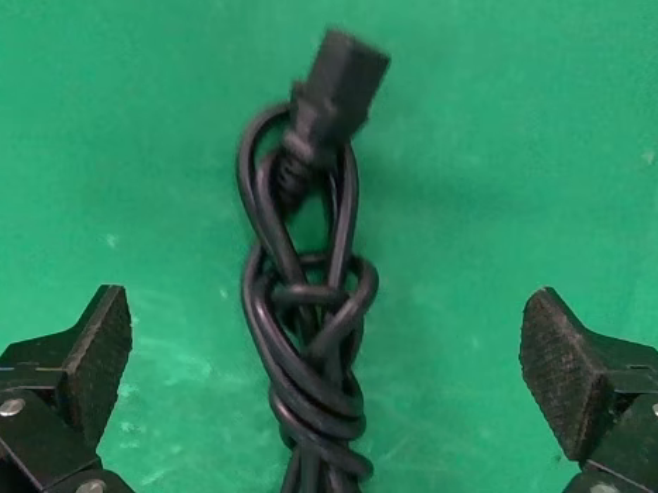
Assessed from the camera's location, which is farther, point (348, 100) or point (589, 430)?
point (348, 100)

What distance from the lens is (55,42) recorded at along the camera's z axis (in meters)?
0.211

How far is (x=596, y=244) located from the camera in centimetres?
23.3

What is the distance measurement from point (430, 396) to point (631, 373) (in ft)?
0.389

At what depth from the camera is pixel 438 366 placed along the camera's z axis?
0.234 meters

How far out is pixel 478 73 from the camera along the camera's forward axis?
0.224m

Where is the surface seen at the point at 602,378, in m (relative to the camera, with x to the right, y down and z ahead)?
(0.053, 0.026, 0.122)

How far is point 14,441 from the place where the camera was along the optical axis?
3.67 inches

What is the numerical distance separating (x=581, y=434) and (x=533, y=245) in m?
0.113

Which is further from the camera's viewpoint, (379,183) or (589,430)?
(379,183)

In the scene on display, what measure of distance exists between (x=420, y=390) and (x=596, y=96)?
0.409ft

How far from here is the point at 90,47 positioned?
212 millimetres

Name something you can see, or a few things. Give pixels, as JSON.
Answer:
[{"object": "thick black power cord", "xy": [310, 310]}]

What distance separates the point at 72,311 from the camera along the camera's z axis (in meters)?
0.222

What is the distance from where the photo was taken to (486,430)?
23.8cm

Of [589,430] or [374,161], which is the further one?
[374,161]

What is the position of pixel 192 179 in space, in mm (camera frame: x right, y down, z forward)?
(-50, -24, 220)

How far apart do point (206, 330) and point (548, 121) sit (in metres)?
0.146
